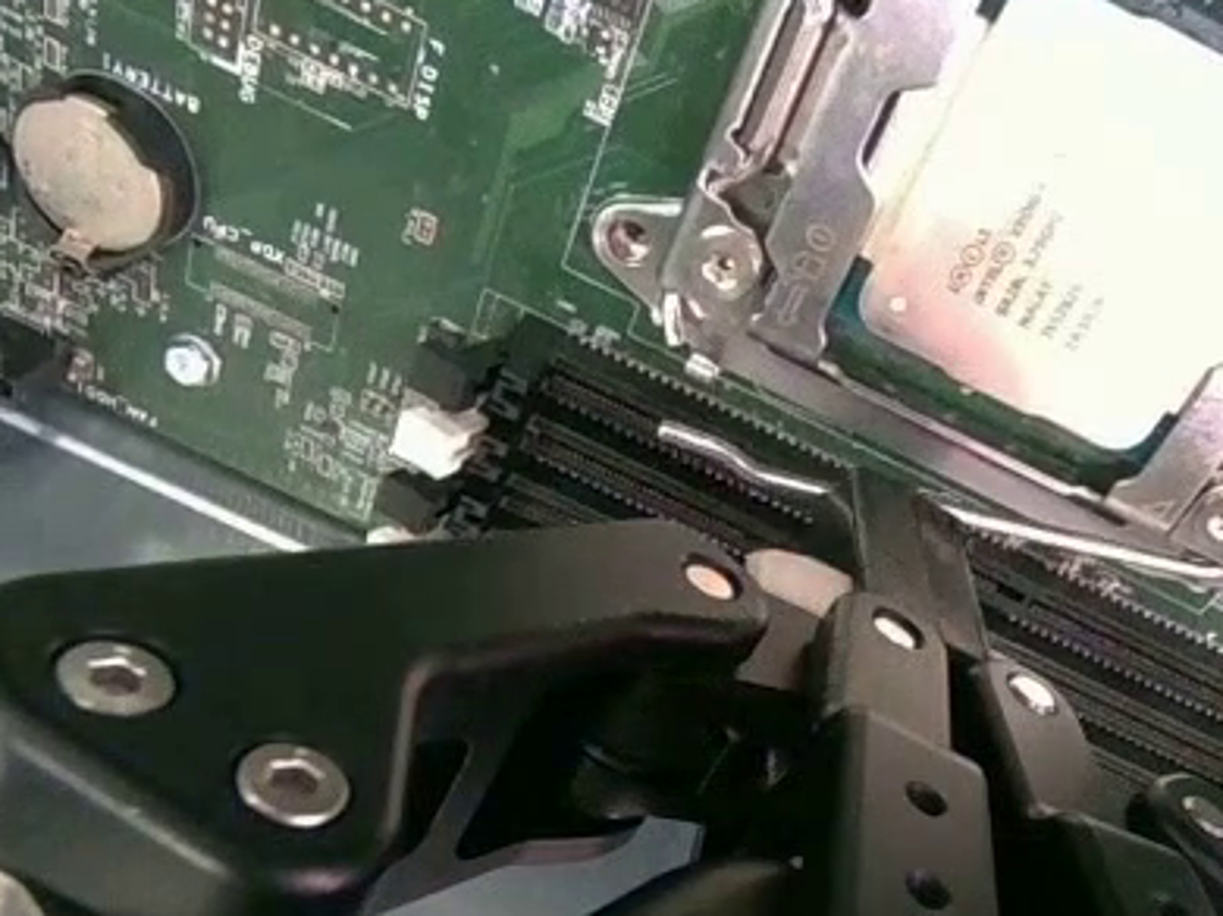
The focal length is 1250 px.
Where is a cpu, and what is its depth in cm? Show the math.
Pixel: (1117, 196)
Edges: (1005, 404), (1178, 31)
Apparent size = √((1178 - 1005)² + (404 - 31)²) = 411 px
Physical size ≈ 4.4 cm
Depth = focal length × physical size / apparent size = 1250 × 4.4 / 411 = 13.4 cm
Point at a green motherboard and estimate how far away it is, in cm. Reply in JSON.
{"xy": [337, 54], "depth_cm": 14.9}
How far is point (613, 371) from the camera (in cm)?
16.3
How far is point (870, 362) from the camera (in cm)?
15.4
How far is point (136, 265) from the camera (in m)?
0.17
